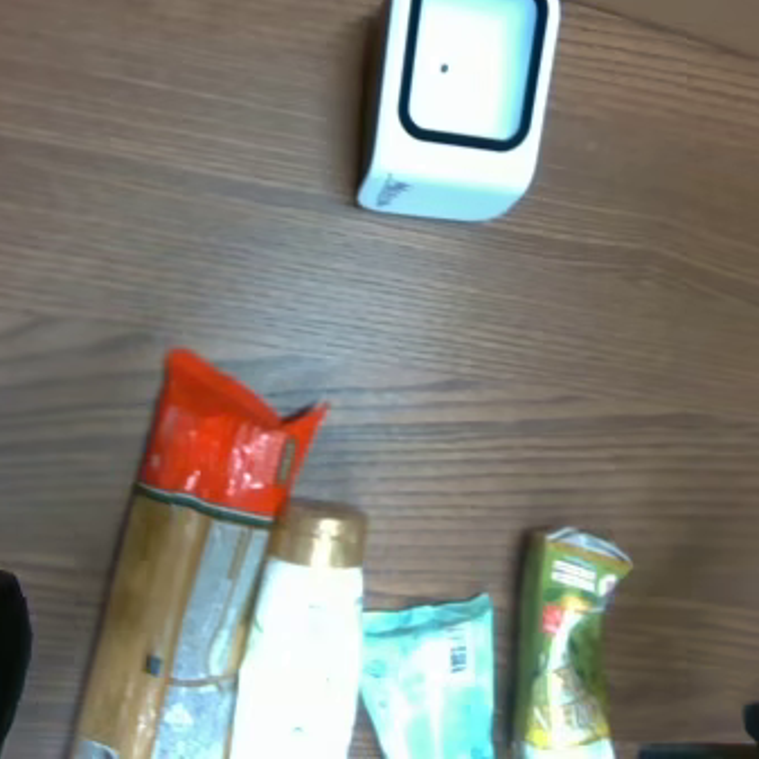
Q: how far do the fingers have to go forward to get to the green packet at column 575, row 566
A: 24cm more.
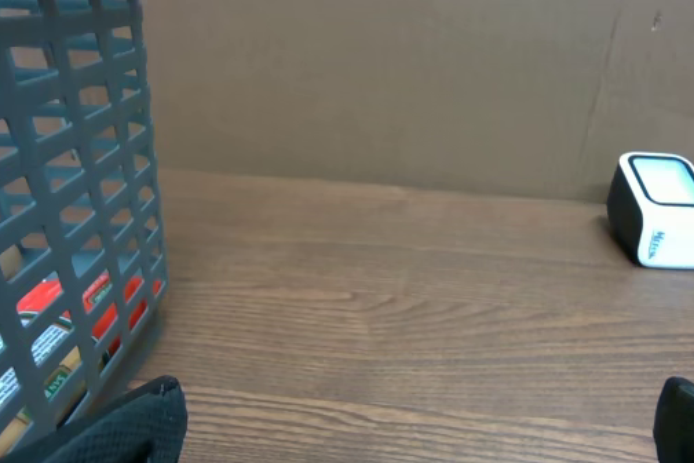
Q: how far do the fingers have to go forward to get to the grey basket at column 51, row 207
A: 11cm more.
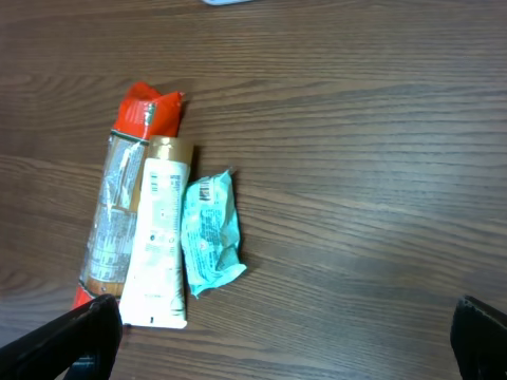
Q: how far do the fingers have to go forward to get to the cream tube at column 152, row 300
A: 22cm more.
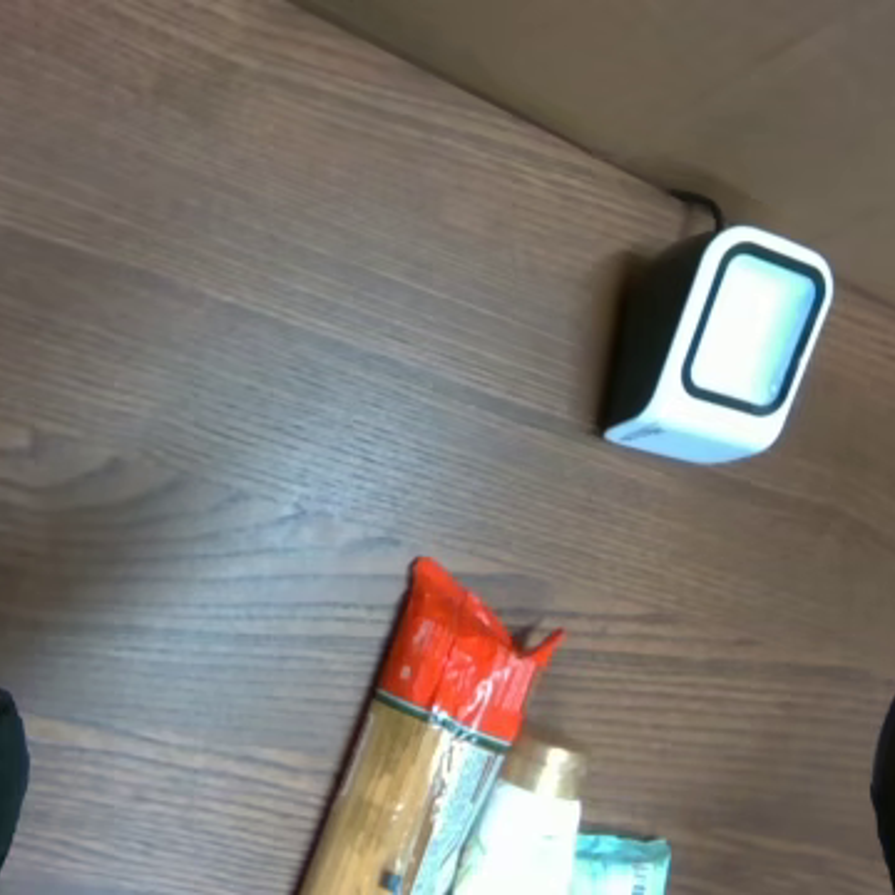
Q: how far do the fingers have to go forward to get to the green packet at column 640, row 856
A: 24cm more.
